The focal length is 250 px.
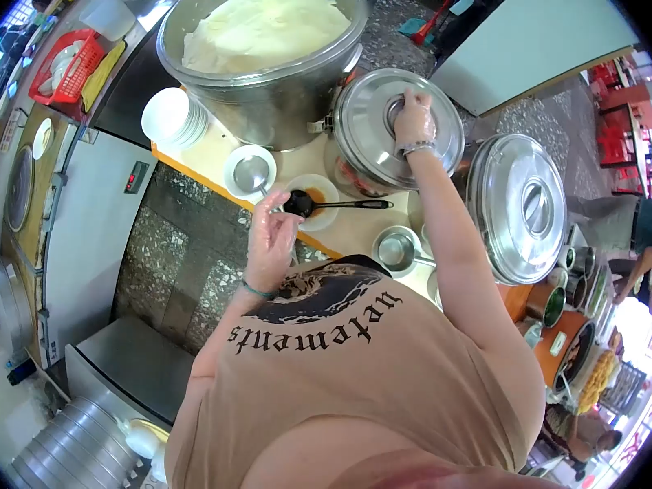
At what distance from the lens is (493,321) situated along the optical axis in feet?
0.750

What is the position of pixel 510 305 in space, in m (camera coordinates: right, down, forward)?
(0.759, 0.245, 0.799)

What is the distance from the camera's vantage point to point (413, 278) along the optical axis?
81.0 cm

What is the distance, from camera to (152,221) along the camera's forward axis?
1336 mm

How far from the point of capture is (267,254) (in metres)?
0.320

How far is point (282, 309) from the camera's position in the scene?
0.282 m

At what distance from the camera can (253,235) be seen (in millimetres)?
329

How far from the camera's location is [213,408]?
0.600 feet

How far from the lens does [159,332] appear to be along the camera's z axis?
1.350m

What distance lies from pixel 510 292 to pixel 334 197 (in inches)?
30.65

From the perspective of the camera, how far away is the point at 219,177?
748mm

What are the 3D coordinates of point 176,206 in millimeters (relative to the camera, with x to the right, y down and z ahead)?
(-926, -242, 1345)

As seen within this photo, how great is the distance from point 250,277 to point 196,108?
1.965ft

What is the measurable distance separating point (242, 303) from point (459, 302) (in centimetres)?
29.2

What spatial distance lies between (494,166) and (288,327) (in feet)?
1.619

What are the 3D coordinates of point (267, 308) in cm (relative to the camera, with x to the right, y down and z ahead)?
(-7.1, 7.7, 29.0)
